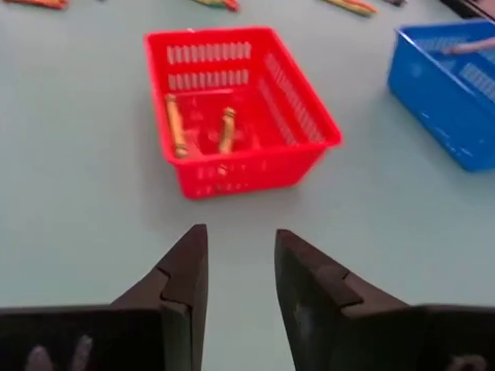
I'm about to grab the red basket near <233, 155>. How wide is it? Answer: 114 millimetres
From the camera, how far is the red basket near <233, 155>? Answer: 199 millimetres
